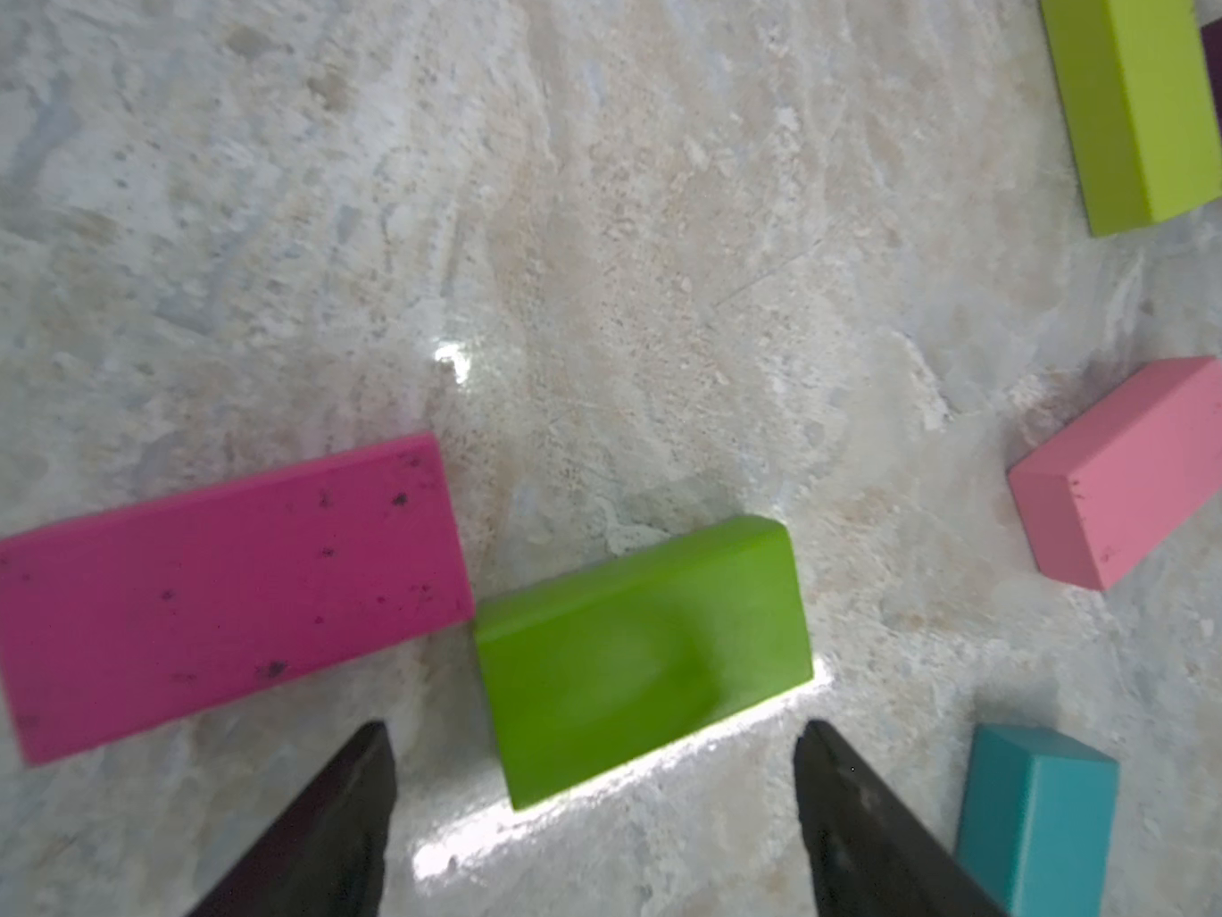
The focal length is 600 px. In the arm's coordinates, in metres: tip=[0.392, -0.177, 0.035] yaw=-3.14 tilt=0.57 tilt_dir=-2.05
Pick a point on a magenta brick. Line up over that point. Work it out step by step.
Magenta brick: at (216, 590)
Going straight down, the gripper lands at: (589, 726)
Error right in the image ≈ -0.055 m
Error up in the image ≈ 0.026 m
Image right, in the arm's axes = (cos(yaw), sin(yaw)) = (cos(-3.14), sin(-3.14)) = (-1.000, -0.002)
Image up, in the arm's axes = (-sin(yaw), cos(yaw)) = (0.002, -1.000)
Move = error right × image right + error up × image up = -0.055 × (-1.000, -0.002) + 0.026 × (0.002, -1.000) = (0.055, -0.026) m
New position = tip + move = (0.392, -0.177) + (0.055, -0.026) = (0.447, -0.203) m
Length of the move = √(0.055² + (-0.026)²) = 0.061 m
Lined up before moving (within 0.02 m)? 0.061 ≥ 0.02, so no
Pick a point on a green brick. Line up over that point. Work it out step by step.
Green brick: at (638, 658)
Going straight down, the gripper lands at: (589, 726)
Error right in the image ≈ 0.009 m
Error up in the image ≈ 0.010 m
Image right, in the arm's axes = (cos(yaw), sin(yaw)) = (cos(-3.14), sin(-3.14)) = (-1.000, -0.002)
Image up, in the arm's axes = (-sin(yaw), cos(yaw)) = (0.002, -1.000)
Move = error right × image right + error up × image up = 0.009 × (-1.000, -0.002) + 0.010 × (0.002, -1.000) = (-0.009, -0.010) m
New position = tip + move = (0.392, -0.177) + (-0.009, -0.010) = (0.383, -0.187) m
Length of the move = √((-0.009)² + (-0.010)²) = 0.013 m
Lined up before moving (within 0.02 m)? 0.013 < 0.02, so yes
